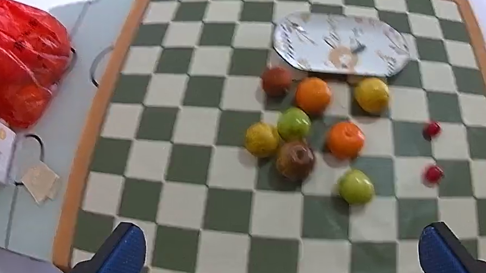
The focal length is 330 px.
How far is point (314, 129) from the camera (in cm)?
58.4
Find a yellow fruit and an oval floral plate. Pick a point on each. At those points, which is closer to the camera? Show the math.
Yellow fruit: pixel (373, 94), depth ~ 56.8 cm
Oval floral plate: pixel (310, 41), depth ~ 67.0 cm
Depths: 56.8 < 67.0
Answer: yellow fruit
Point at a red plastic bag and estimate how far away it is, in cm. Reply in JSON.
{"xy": [17, 48], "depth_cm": 49.8}
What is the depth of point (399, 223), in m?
0.50
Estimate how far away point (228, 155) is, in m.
0.56
